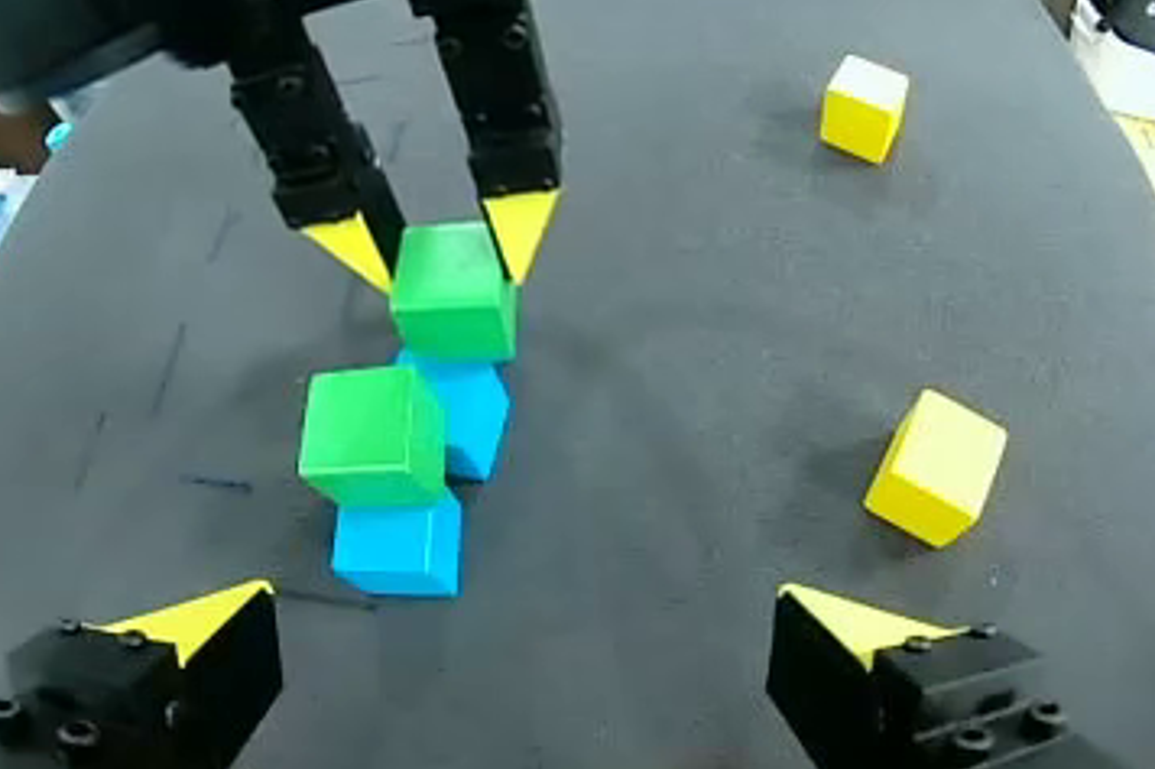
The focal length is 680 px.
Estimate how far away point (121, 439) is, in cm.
25.6
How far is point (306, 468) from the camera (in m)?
0.166
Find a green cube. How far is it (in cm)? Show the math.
Pixel: (371, 420)
Edge pixels: (371, 371), (371, 504)
Apparent size = 504 - 371 = 133 px
True size ≈ 3.5 cm
Depth = focal length × true size / apparent size = 680 × 3.5 / 133 = 17.9 cm
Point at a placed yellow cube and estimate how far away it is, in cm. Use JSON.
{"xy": [939, 462], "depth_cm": 16.1}
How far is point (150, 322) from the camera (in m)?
0.289
